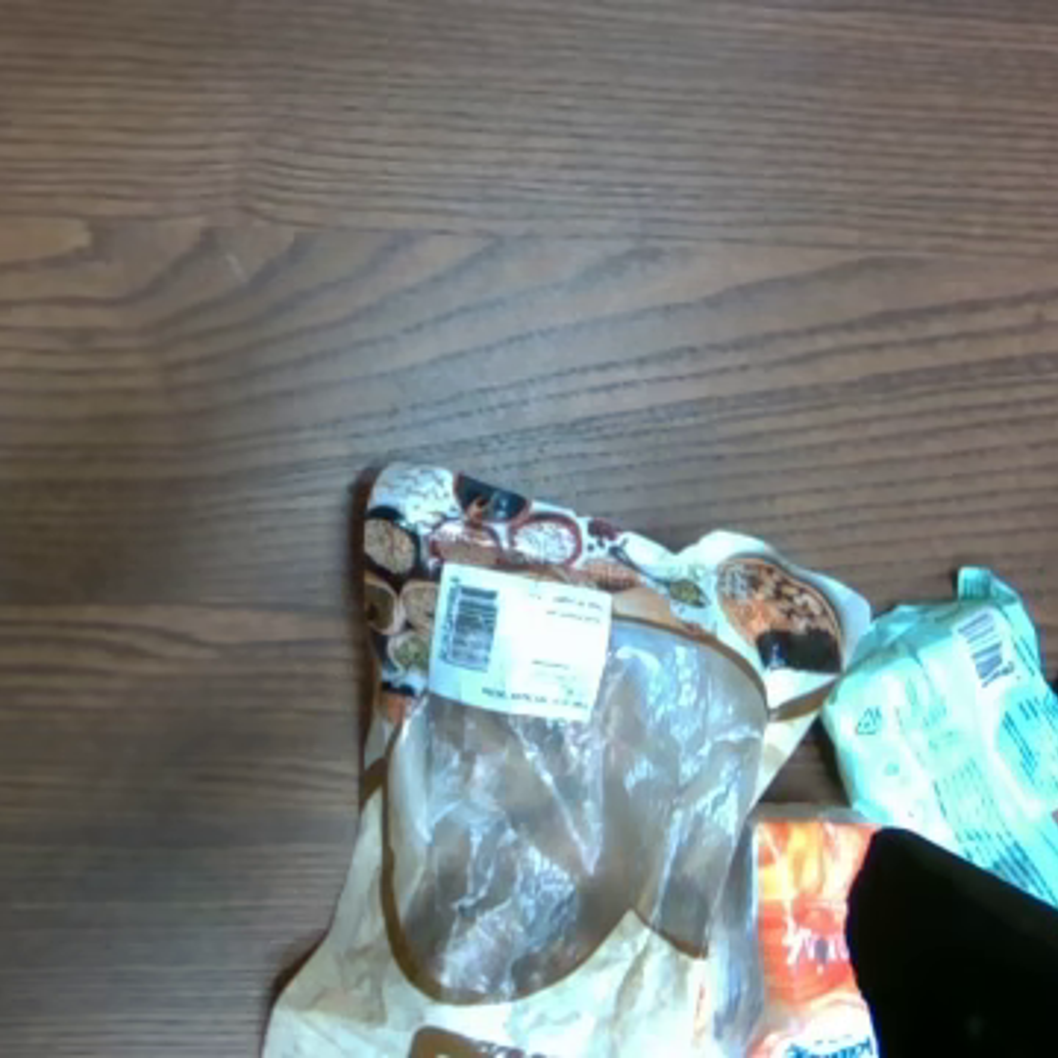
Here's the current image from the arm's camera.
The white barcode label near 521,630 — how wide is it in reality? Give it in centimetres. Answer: About 4.8 centimetres, judging by the image.
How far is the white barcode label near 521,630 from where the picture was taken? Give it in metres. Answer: Roughly 0.270 metres from the viewpoint.
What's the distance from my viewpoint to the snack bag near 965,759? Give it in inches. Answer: Close to 12.3 inches.
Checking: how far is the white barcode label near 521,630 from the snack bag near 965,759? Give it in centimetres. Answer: They're about 16.6 centimetres apart.
